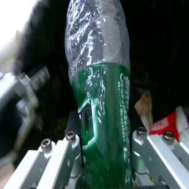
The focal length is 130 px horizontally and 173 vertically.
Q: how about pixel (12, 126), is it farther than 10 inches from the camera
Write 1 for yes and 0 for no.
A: 0
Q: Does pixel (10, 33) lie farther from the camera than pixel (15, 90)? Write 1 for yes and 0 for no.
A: 1
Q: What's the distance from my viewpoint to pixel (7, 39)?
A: The distance between the lens and pixel (7, 39) is 15 inches.
